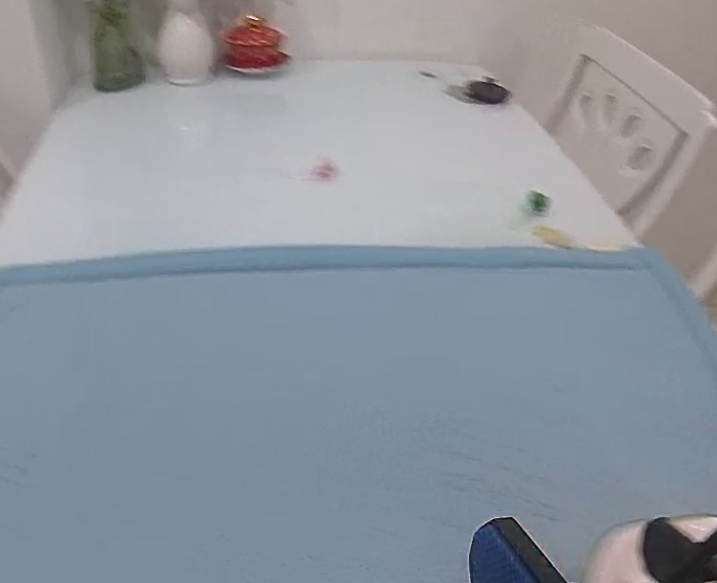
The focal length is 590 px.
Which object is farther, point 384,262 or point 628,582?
point 384,262

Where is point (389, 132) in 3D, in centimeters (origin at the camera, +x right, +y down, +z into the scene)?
(5.1, -22.7, 82.7)

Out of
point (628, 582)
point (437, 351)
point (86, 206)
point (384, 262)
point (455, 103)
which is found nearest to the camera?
point (628, 582)

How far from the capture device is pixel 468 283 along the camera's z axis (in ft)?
1.824

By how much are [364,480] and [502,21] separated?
997mm

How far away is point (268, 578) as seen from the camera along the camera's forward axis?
0.327 m

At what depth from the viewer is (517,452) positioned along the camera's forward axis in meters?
0.419

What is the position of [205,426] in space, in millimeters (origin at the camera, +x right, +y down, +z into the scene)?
(-109, 97, 407)

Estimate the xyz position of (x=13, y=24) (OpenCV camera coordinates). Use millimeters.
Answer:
(-493, -427, 718)

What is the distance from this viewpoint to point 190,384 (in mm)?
432

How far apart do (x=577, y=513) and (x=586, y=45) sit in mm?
855

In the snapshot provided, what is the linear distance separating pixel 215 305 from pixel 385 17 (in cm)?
77.3

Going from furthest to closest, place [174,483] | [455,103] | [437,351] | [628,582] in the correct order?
[455,103], [437,351], [174,483], [628,582]

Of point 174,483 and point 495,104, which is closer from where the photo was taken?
point 174,483

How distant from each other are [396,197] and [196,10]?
491 millimetres

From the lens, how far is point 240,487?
37.2 cm

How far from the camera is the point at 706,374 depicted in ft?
1.647

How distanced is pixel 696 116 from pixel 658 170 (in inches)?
4.20

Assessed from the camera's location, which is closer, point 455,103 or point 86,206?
point 86,206

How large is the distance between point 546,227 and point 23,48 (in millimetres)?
787

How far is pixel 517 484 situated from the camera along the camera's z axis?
1.306 feet

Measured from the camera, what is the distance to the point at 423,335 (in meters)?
0.499

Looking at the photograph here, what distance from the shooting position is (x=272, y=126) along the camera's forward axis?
31.86 inches
